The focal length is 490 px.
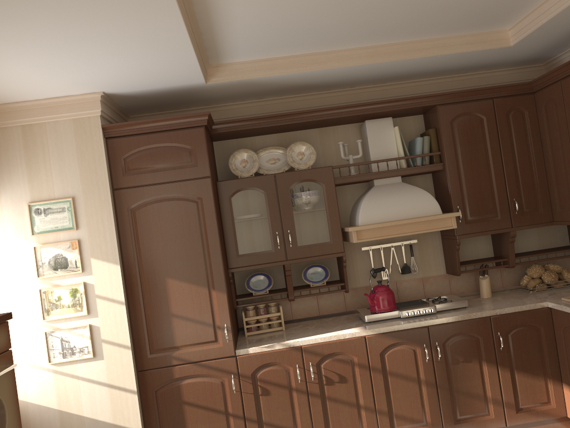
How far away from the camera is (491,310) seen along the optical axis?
3154 mm

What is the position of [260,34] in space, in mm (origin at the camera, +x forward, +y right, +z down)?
(2689, -132, -975)

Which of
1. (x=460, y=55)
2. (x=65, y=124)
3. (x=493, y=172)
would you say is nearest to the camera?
(x=65, y=124)

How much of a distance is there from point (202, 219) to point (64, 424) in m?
1.46

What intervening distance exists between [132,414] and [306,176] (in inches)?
73.0

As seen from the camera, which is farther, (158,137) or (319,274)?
(319,274)

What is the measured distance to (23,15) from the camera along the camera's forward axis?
1901mm

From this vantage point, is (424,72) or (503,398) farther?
(424,72)

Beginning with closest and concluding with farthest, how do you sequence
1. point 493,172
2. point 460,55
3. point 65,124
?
point 65,124
point 460,55
point 493,172

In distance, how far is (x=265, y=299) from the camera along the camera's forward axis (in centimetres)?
365

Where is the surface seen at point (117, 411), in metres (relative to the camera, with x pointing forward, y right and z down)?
(2.95, -1.00, 1.18)

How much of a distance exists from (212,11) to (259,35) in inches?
16.8

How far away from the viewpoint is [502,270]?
3.75 meters

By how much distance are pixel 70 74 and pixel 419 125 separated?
2.44 metres

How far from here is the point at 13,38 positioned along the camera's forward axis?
6.85ft

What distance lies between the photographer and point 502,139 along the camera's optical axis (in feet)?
11.4

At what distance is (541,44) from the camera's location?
10.7 feet

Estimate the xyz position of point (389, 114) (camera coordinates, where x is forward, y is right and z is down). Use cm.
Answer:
(357, 75, -72)

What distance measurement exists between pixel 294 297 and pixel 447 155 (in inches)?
57.4

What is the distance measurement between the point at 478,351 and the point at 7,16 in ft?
10.1

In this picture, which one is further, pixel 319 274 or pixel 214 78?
pixel 319 274

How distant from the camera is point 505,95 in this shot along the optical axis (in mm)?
3476

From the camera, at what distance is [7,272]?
9.63ft
